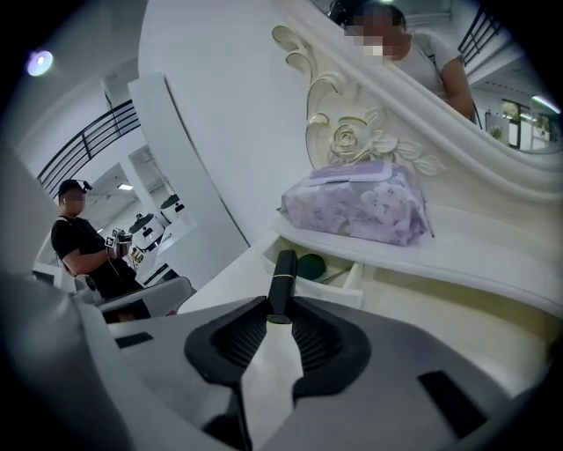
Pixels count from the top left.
Measured from the camera, the surface at [274, 343] is 154 mm away.
Measured from the camera, the surface at [291, 218] is 189 mm away.
Measured from the camera, the surface at [330, 196] is 129 mm away.
Measured from the camera, the surface at [374, 126] is 128 mm away.
Measured from the camera, the surface at [282, 197] is 176 mm away.
Measured from the camera, the surface at [387, 309] is 134 mm away.
